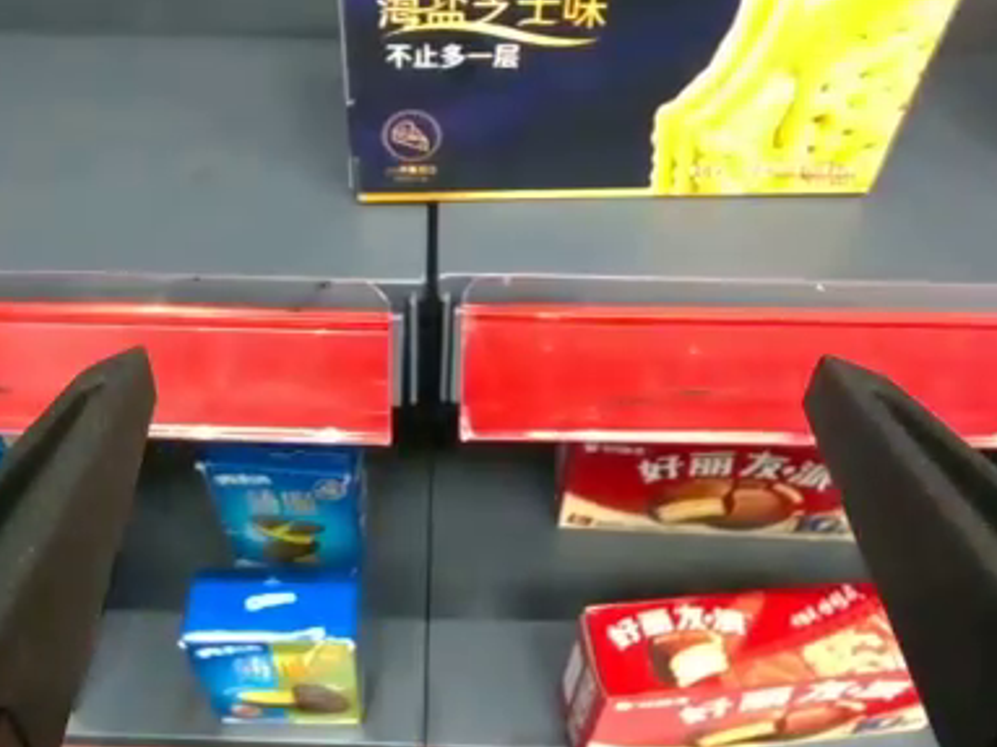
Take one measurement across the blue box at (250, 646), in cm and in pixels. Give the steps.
Real span ≈ 10.1 cm
Edge pixels: (183, 646), (355, 646)
Apparent span = 355 - 183 = 172 px
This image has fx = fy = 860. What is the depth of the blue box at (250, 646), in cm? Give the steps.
Distance from the camera = focal length × real span / apparent span = 860 × 10.1 / 172 = 50.5 cm
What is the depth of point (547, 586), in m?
0.646
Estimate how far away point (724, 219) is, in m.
0.264
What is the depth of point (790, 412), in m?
0.256
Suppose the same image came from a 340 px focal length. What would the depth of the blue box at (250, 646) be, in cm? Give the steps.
Distance from the camera = focal length × real span / apparent span = 340 × 10.1 / 172 = 20.0 cm
